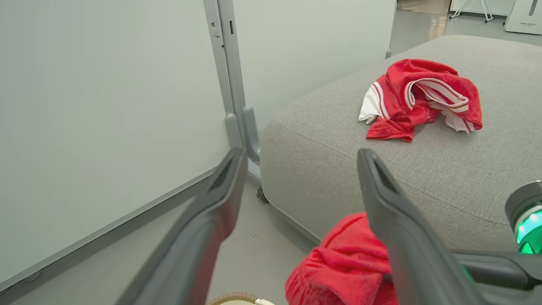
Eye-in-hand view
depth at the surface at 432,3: 4300 mm
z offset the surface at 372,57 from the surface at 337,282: 1167 mm
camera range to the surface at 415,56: 833 mm
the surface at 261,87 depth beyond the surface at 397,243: 829 mm
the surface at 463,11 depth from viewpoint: 3307 mm
